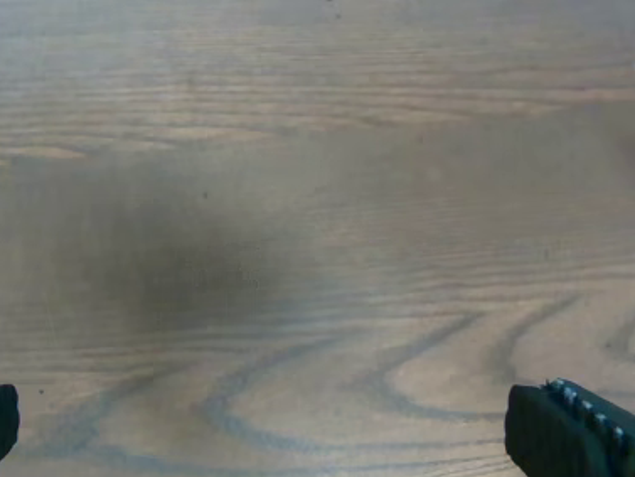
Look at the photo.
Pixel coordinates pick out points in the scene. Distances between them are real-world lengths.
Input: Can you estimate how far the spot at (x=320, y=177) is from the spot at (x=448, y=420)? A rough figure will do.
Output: 0.21 meters
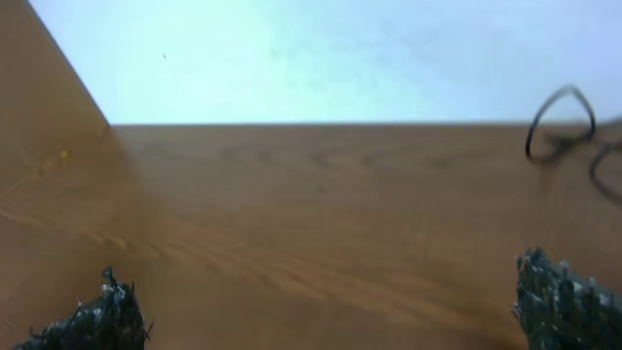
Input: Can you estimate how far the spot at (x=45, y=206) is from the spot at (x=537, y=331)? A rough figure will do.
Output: 0.89 meters
